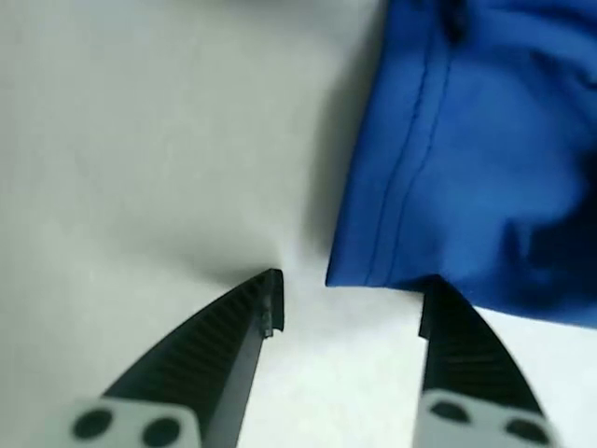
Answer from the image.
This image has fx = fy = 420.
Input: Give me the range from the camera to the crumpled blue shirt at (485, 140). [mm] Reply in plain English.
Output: Roughly 108 millimeters from the viewpoint.
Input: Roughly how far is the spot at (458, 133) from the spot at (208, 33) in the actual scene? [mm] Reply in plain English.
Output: Approximately 66 millimeters.
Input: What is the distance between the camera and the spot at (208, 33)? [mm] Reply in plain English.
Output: Estimated at 99 millimeters.
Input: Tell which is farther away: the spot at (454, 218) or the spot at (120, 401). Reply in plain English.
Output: I'd go with the spot at (454, 218).
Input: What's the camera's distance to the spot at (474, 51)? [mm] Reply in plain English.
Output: Somewhere near 100 millimeters.
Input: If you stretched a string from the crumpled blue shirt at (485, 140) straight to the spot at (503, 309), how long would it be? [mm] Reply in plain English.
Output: ~48 millimeters
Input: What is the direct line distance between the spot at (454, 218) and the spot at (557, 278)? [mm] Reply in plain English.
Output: My estimate is 34 millimeters.
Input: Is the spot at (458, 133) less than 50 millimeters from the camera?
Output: no
